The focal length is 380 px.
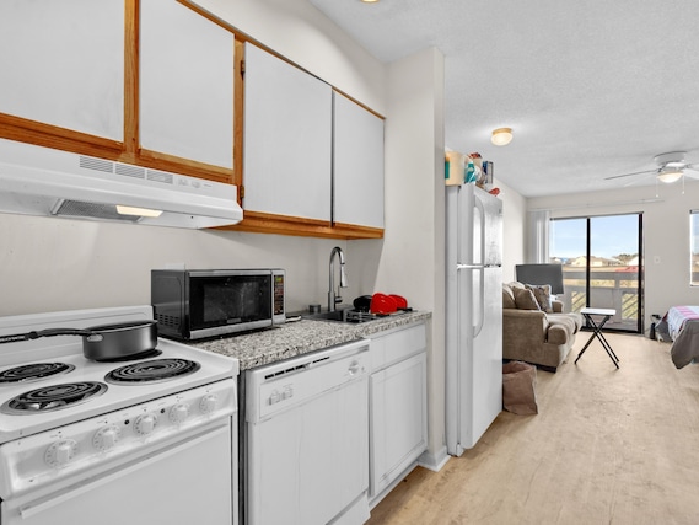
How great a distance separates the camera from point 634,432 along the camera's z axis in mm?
2715

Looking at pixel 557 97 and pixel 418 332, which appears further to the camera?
pixel 557 97

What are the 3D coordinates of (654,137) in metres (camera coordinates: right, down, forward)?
(3.18, -1.31, 3.85)

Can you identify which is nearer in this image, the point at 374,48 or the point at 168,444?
the point at 168,444

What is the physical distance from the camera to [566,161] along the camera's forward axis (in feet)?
15.8

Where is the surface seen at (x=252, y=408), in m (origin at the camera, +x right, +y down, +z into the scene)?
(-0.33, 0.49, 1.29)

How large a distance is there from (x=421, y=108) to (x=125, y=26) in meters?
1.64

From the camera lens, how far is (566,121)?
350cm

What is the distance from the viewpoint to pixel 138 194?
1.26 m

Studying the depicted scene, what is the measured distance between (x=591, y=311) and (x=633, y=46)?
348 centimetres

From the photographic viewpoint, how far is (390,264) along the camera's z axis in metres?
2.52

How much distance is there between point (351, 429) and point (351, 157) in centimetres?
149

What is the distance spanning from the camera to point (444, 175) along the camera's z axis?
245 centimetres

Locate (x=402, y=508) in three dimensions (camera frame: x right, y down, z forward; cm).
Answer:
(27, 125, 192)

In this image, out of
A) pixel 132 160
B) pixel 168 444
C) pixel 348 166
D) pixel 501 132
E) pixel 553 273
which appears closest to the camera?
pixel 168 444

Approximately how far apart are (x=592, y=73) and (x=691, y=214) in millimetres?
4909

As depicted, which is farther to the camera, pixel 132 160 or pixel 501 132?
pixel 501 132

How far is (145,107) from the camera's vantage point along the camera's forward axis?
4.57 ft

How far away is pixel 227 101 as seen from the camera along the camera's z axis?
5.39ft

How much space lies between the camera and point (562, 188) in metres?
6.44

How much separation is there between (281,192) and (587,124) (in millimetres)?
3280

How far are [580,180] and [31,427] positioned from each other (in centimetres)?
673

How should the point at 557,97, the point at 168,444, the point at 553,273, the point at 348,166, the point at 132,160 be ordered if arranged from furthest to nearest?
the point at 553,273 > the point at 557,97 > the point at 348,166 > the point at 132,160 > the point at 168,444
